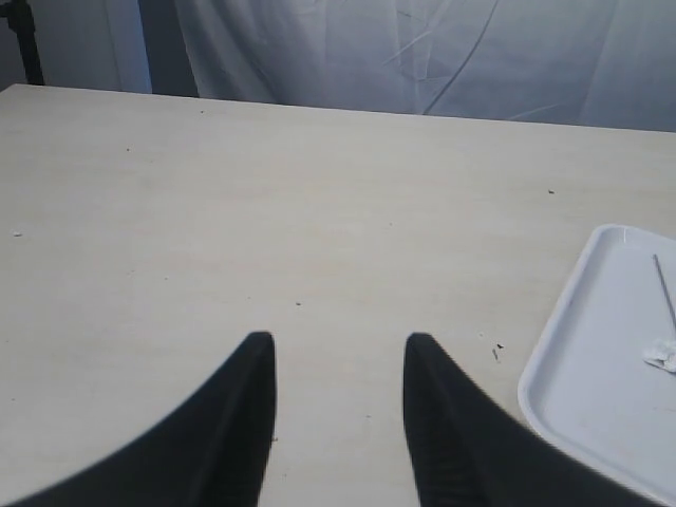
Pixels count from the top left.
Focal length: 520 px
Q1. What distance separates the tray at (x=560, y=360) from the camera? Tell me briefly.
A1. 0.319 meters.

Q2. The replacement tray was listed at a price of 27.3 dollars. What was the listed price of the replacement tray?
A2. 27.3 dollars

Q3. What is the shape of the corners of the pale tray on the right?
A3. The visible corners of the tray are rounded.

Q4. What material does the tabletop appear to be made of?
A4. The tabletop appears to be made of light-coloured wood.

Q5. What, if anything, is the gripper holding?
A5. The gripper is not holding anything.

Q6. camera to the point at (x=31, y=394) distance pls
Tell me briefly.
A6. Depth: 0.266 meters.

